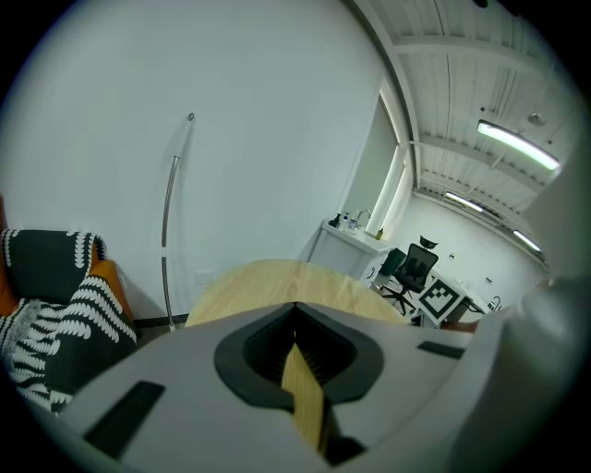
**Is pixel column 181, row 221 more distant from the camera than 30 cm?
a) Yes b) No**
a

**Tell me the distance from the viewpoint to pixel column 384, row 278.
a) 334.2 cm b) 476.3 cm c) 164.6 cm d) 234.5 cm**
d

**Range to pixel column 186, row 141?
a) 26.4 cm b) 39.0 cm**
b

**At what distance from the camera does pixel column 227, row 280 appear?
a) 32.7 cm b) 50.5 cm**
a

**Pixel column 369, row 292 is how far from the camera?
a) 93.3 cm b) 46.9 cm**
b

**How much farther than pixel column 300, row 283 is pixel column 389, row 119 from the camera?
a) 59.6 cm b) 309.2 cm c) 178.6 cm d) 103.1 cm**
d

